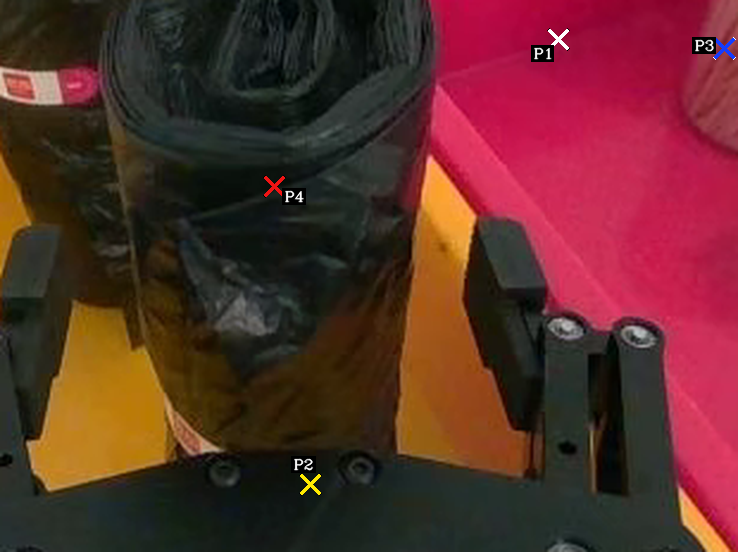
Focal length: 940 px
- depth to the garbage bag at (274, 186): 10 cm
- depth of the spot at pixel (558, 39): 36 cm
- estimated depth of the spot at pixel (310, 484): 12 cm
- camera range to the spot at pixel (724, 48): 31 cm
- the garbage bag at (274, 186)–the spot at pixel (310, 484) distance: 4 cm
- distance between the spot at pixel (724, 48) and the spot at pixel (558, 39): 7 cm
